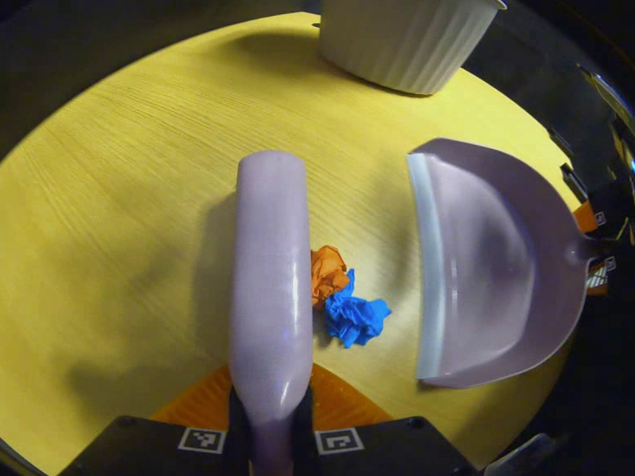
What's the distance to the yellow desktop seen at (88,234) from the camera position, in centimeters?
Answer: 12.5 centimeters
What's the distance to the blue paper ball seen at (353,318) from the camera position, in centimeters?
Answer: 13.8 centimeters
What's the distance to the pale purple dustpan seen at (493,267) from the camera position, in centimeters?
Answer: 18.5 centimeters
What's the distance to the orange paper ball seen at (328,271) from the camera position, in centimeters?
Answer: 14.3 centimeters
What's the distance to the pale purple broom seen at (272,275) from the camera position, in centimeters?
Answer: 10.9 centimeters
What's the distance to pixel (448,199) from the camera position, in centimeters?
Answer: 19.6 centimeters
